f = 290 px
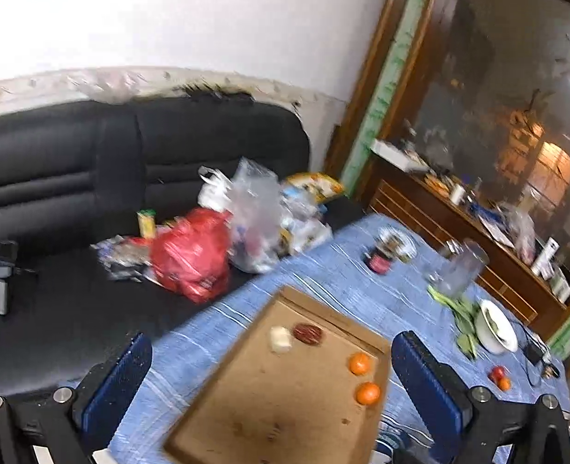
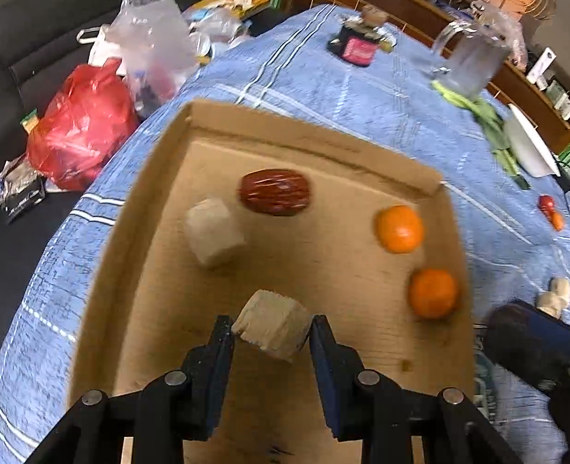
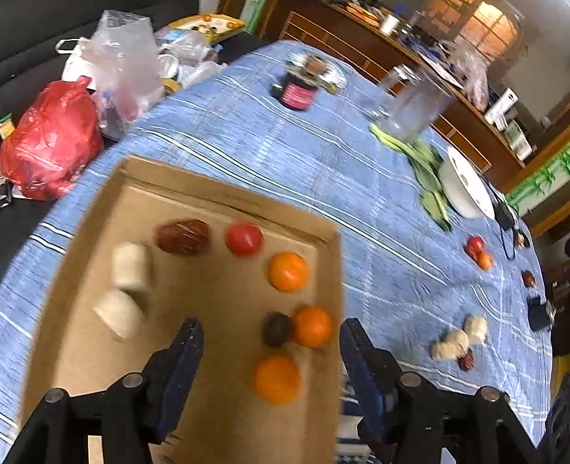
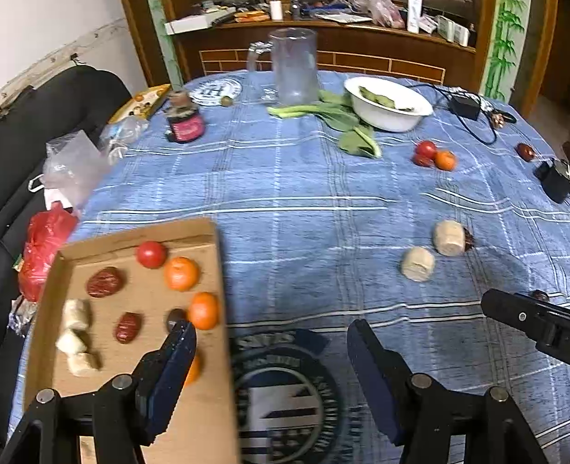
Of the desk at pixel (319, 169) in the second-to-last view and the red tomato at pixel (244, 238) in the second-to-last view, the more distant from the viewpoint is the desk.
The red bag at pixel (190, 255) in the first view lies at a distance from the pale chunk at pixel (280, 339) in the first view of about 46 cm.
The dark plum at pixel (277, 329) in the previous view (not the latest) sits 20 cm from the camera.
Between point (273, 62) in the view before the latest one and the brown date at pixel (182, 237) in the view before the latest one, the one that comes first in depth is the brown date at pixel (182, 237) in the view before the latest one.
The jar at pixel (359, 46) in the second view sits 31 cm from the camera.
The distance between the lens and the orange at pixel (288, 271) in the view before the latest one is 23 cm.
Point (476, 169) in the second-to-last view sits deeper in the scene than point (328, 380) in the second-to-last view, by 70 cm.
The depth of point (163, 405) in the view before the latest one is 6 cm.
